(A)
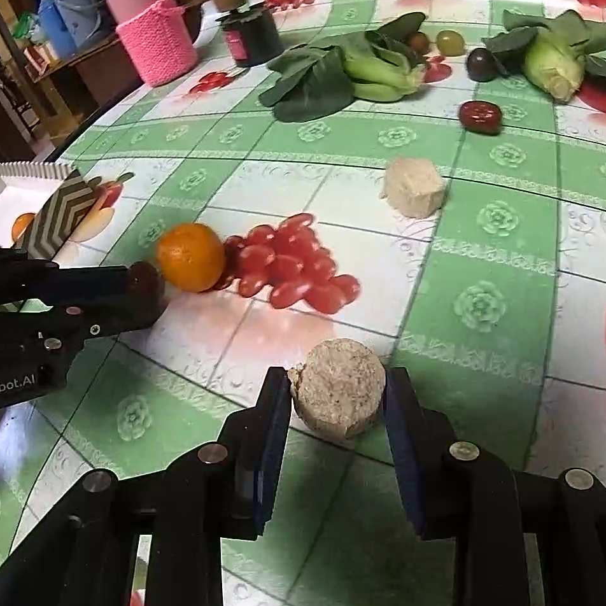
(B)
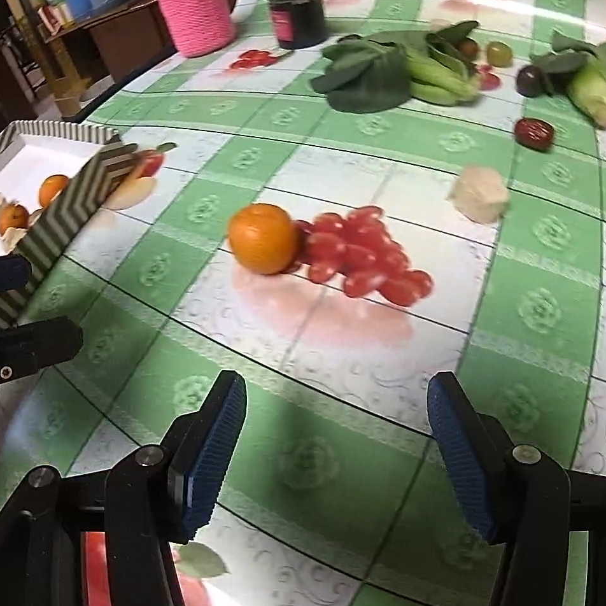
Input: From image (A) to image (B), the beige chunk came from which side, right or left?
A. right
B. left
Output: B
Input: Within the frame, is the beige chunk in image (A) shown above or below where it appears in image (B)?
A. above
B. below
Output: B
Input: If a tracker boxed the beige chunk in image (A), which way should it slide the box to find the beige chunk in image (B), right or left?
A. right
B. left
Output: A
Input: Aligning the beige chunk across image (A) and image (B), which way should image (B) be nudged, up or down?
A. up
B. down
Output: B
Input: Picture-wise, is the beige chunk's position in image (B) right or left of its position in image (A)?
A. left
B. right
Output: B
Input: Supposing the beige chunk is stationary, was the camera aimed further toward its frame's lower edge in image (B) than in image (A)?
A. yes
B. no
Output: A
